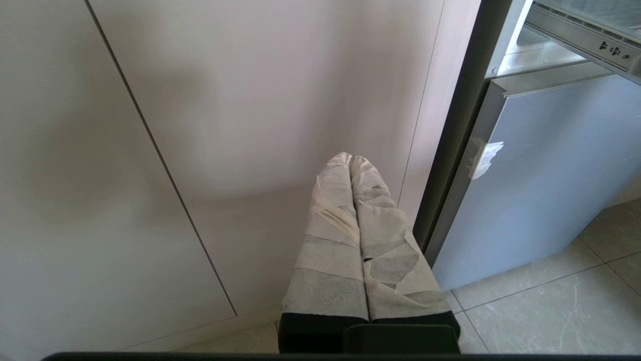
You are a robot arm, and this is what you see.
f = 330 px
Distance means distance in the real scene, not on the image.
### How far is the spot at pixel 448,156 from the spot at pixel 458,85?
~0.165 meters

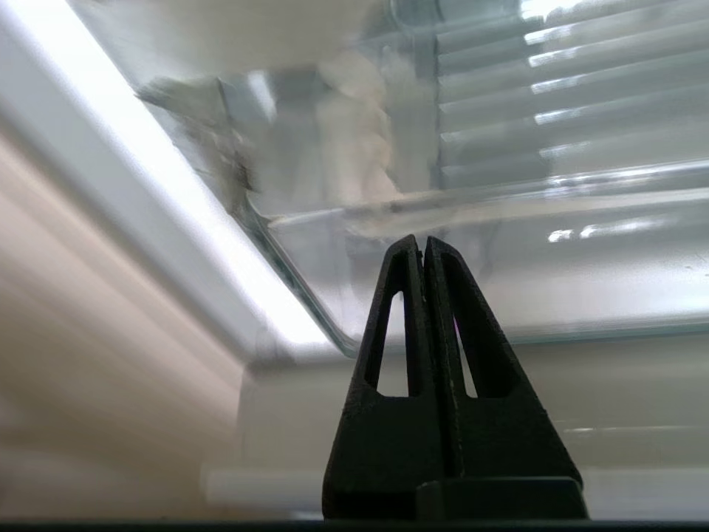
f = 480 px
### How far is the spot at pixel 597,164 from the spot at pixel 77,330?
~0.327 meters

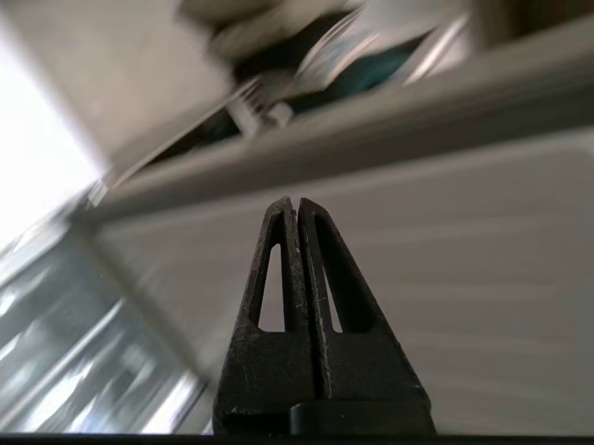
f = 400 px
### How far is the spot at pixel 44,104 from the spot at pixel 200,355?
~0.408 meters

